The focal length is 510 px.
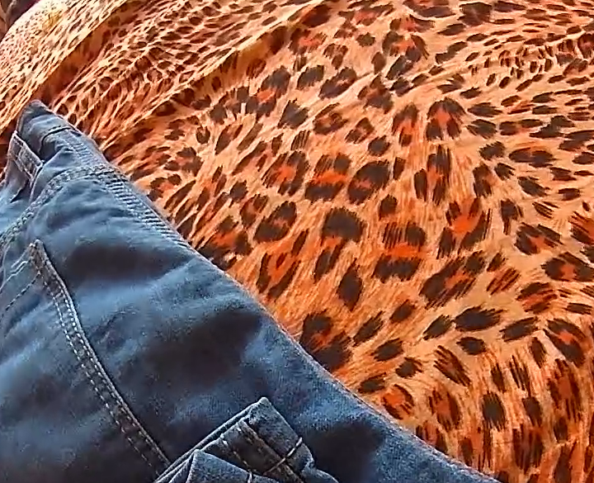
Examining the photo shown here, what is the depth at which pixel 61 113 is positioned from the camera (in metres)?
0.31

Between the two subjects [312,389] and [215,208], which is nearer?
[312,389]

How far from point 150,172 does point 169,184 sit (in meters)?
0.02

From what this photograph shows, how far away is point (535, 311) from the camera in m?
0.14

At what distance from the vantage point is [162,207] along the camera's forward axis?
0.715 ft

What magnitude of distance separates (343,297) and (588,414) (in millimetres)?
84

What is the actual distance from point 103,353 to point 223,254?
0.06m

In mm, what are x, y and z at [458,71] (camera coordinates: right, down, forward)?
(65, -75, 199)

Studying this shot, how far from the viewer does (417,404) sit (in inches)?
5.38

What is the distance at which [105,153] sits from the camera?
0.26 metres

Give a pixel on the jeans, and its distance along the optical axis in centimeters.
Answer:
(54,391), 15.0 centimeters

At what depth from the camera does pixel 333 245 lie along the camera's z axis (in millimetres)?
176

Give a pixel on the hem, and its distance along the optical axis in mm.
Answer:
[236, 474], 116 mm

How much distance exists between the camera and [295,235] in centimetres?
18.4

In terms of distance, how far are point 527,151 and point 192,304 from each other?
0.413 ft

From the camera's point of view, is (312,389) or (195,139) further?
(195,139)

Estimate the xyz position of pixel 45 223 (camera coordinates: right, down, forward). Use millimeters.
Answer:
(-102, -13, 193)

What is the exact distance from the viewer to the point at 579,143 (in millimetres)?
163

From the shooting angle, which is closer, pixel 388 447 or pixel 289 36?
pixel 388 447
